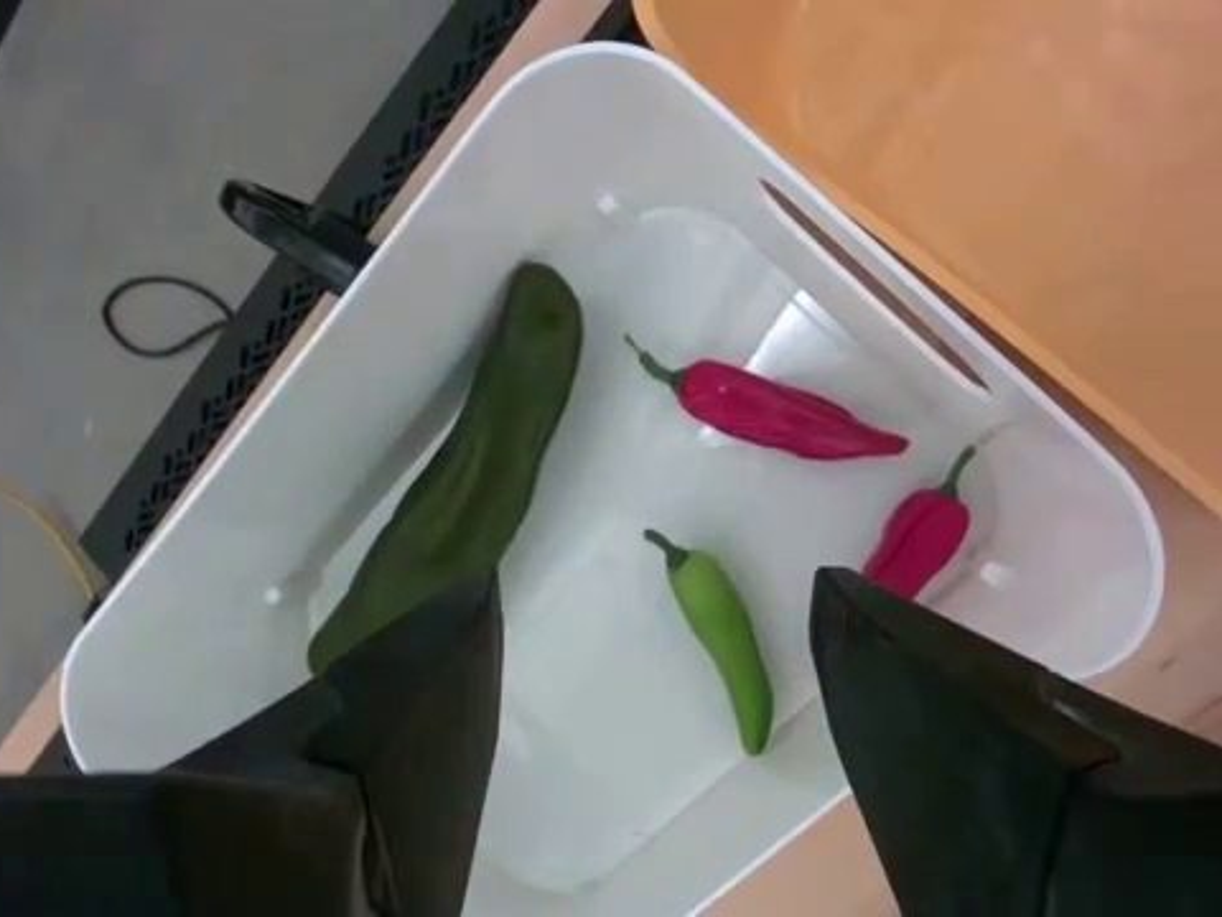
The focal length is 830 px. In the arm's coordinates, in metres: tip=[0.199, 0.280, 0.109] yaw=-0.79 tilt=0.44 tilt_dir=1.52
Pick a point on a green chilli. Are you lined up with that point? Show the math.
Green chilli: at (724, 635)
Where the gripper would land: (751, 529)
Gap right in the picture ≈ -0.006 m
Gap up in the picture ≈ -0.027 m
Picture right, in the arm's axes = (cos(yaw), sin(yaw)) = (cos(-0.79), sin(-0.79)) = (0.704, -0.710)
Picture up, in the arm's axes = (-sin(yaw), cos(yaw)) = (0.710, 0.704)
Move = gap right × picture right + gap up × picture up = -0.006 × (0.704, -0.710) + (-0.027) × (0.710, 0.704) = (-0.023, -0.015) m
Goal = tip + move = (0.199, 0.280) + (-0.023, -0.015) = (0.176, 0.265) m
Length of the move = √((-0.023)² + (-0.015)²) = 0.027 m
Lined up (within 0.02 m)? 0.027 ≥ 0.02, so no
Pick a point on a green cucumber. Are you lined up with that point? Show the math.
Green cucumber: at (472, 472)
Where the gripper would land: (751, 529)
Gap right in the picture ≈ -0.064 m
Gap up in the picture ≈ 0.015 m
Picture right, in the arm's axes = (cos(yaw), sin(yaw)) = (cos(-0.79), sin(-0.79)) = (0.704, -0.710)
Picture up, in the arm's axes = (-sin(yaw), cos(yaw)) = (0.710, 0.704)
Move = gap right × picture right + gap up × picture up = -0.064 × (0.704, -0.710) + 0.015 × (0.710, 0.704) = (-0.034, 0.056) m
Goal = tip + move = (0.199, 0.280) + (-0.034, 0.056) = (0.165, 0.336) m
Length of the move = √((-0.034)² + 0.056²) = 0.066 m
Lined up (within 0.02 m)? 0.066 ≥ 0.02, so no
